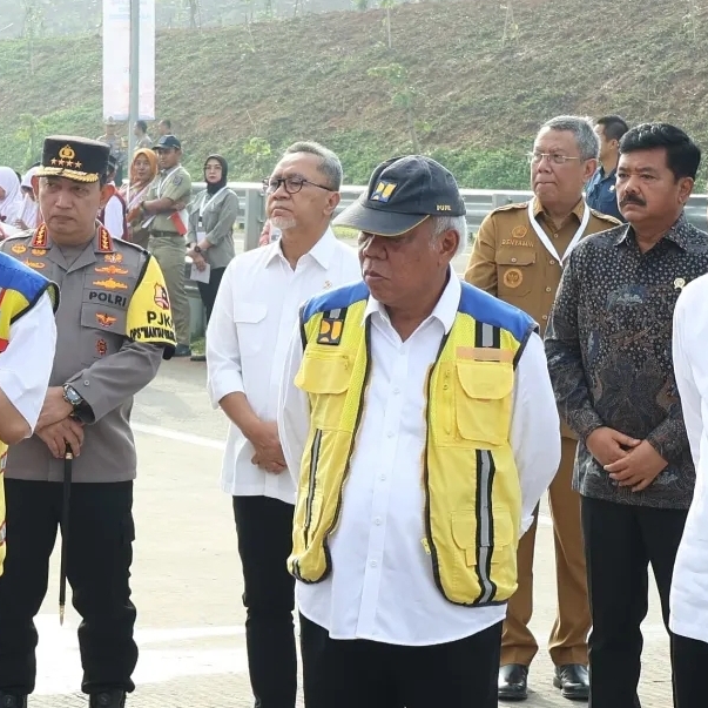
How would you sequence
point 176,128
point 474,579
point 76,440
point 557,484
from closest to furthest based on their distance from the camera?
point 474,579 → point 76,440 → point 557,484 → point 176,128

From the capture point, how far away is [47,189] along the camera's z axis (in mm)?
6036

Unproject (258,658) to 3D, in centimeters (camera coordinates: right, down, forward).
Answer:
(-32, 104, 614)

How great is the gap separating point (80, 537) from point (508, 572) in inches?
81.6

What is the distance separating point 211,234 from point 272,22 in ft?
120

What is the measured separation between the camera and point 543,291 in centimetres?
732

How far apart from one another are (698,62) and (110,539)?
33838mm

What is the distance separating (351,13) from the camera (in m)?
51.1

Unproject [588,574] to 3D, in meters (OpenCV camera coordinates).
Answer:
(0.78, 0.73, 5.99)

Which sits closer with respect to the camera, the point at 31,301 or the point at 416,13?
the point at 31,301

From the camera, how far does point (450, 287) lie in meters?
4.45

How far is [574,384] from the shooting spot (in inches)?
239

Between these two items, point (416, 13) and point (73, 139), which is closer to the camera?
point (73, 139)

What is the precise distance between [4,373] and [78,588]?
1805 millimetres

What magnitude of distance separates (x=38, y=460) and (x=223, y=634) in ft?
7.29

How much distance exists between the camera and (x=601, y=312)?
597 centimetres

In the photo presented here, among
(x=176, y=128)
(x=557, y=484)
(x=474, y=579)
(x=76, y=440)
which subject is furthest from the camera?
(x=176, y=128)

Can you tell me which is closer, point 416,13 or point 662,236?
point 662,236

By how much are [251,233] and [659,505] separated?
14.8m

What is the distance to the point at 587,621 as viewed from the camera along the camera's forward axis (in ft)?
23.5

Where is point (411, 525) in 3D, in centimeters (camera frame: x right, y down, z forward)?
(14, 41, 429)

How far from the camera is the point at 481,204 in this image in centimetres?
2604

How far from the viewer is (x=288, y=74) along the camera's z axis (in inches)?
1886
